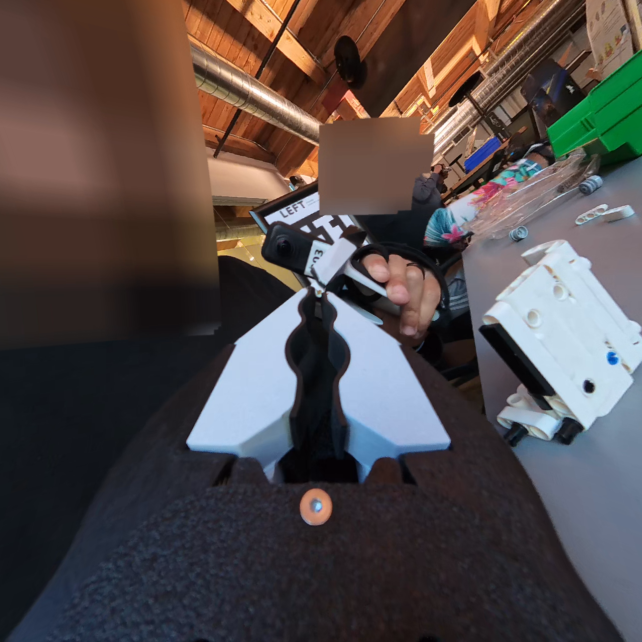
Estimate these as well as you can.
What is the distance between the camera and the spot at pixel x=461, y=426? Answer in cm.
roughly 7cm
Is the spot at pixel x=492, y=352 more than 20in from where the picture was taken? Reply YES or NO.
NO
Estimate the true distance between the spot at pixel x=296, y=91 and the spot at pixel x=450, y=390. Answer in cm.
roughly 481cm
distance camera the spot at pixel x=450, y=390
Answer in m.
roughly 0.08m
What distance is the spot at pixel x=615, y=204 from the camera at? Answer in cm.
roughly 26cm
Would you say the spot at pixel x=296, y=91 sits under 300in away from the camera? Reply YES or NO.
YES
